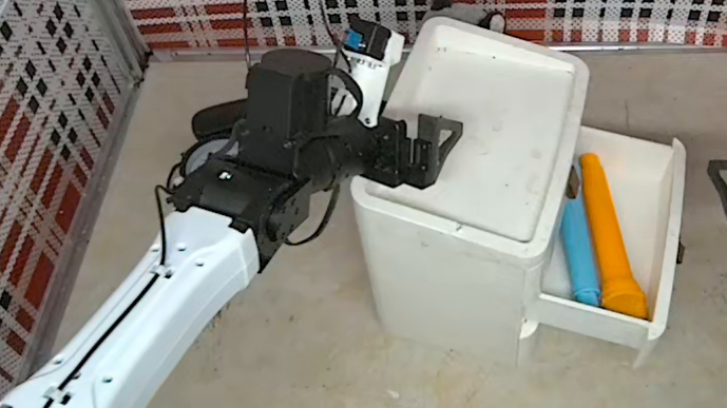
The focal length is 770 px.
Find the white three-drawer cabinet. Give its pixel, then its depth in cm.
(461, 260), 73.2 cm
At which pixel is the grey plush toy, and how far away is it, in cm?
(442, 5), 100.0 cm
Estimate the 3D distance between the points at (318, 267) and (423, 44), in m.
0.333
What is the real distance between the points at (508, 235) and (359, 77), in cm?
20.5
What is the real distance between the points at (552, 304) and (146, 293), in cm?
43.4
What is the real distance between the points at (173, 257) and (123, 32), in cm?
78.9
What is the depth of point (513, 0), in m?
1.240
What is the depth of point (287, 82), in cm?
58.7
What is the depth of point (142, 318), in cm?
47.9
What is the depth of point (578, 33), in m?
1.285
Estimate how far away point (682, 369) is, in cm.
90.7
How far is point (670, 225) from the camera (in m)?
0.866
